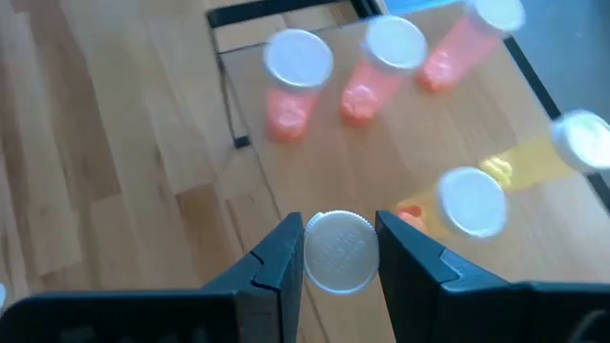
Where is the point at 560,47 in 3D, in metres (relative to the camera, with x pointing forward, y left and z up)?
(1.650, -1.346, 0.674)

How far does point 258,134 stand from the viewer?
177 millimetres

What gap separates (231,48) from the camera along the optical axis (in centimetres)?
36.3

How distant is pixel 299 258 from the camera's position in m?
0.085

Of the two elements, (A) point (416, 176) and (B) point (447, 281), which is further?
(A) point (416, 176)

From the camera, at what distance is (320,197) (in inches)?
6.78

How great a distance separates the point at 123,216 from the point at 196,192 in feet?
0.229

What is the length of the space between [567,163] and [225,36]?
353 millimetres

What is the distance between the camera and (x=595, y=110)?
155.7cm

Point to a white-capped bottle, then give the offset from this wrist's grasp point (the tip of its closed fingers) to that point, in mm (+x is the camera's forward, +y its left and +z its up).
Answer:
(339, 250), offset (-7, 1, -7)

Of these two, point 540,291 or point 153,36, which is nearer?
point 540,291

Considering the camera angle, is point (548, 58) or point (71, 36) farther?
point (548, 58)

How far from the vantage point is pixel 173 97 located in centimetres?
33.4

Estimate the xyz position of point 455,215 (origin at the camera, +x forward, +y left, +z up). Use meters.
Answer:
(0.115, -0.054, -0.016)

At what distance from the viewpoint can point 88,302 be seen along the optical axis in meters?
0.034

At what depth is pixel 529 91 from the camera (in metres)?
0.220

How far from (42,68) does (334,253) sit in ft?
1.268

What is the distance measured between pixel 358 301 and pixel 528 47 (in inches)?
77.57
